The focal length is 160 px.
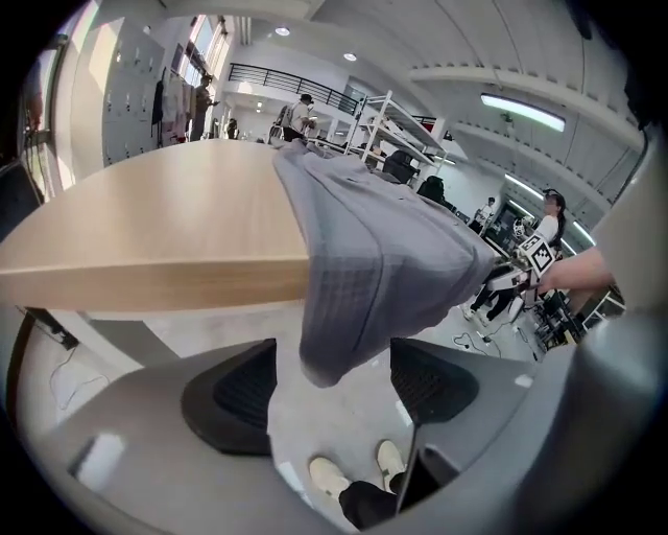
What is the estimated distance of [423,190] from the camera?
2.40 metres

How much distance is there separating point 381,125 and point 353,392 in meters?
2.99

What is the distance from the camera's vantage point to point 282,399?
54.0cm

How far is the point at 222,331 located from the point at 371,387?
2.682 ft

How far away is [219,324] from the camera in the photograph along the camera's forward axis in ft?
2.24

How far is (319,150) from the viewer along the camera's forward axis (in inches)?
13.76

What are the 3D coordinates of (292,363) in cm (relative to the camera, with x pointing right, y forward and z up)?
(-19.4, 68.8, -48.3)

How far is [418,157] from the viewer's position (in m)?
2.58

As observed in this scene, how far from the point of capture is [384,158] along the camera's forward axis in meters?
2.17

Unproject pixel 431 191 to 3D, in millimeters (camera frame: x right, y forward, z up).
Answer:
(1703, 2306, 1259)

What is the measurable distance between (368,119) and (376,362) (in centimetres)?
318.6

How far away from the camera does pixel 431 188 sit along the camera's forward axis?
2.30 metres

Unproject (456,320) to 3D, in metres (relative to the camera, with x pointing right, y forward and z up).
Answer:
(1.264, 1.312, -0.565)

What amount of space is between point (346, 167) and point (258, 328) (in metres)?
0.83

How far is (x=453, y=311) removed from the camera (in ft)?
4.63

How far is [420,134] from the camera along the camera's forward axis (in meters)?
2.30

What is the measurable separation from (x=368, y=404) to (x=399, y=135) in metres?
3.49

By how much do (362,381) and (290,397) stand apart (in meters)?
0.38
